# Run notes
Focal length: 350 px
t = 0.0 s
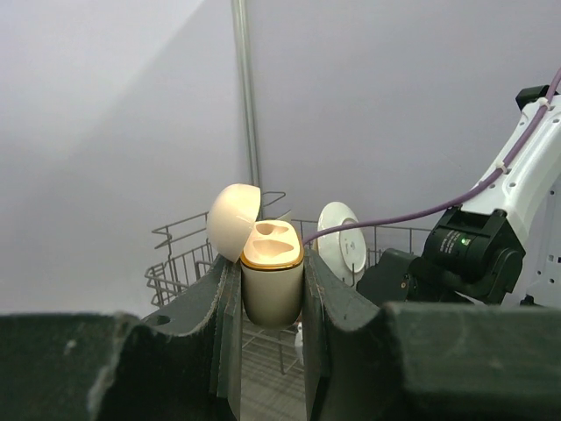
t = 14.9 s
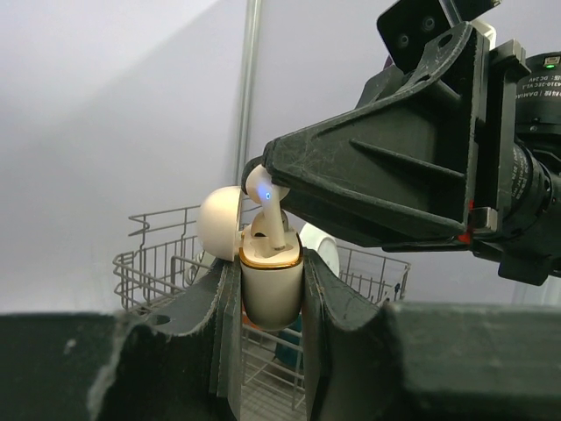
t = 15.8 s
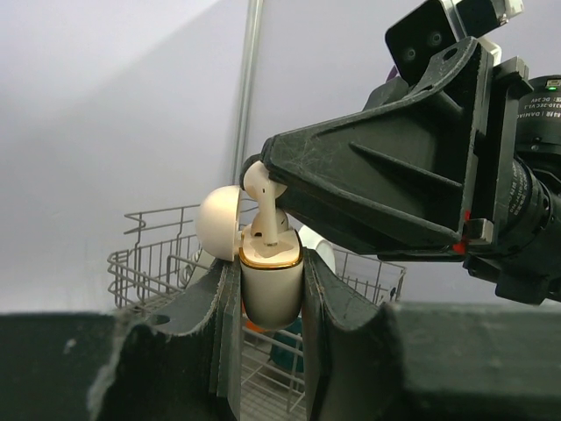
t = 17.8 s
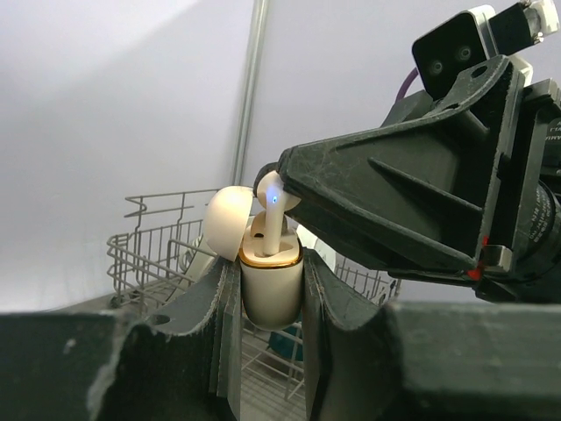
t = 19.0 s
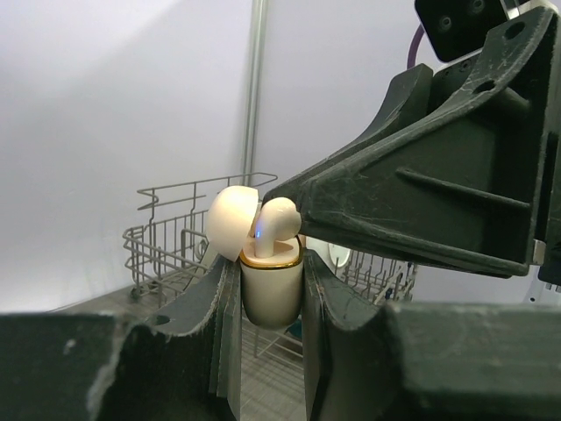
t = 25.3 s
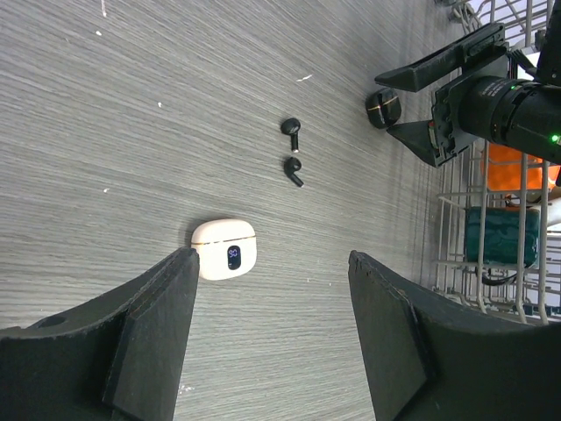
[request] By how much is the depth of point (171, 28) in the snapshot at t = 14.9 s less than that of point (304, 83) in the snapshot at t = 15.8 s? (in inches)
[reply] 6.5
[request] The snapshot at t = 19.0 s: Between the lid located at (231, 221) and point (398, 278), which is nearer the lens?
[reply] lid located at (231, 221)
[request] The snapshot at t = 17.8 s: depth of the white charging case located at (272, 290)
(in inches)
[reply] 4.5
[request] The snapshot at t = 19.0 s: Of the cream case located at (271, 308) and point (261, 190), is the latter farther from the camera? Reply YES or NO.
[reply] YES
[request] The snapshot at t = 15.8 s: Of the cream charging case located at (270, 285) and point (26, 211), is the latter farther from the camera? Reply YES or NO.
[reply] YES
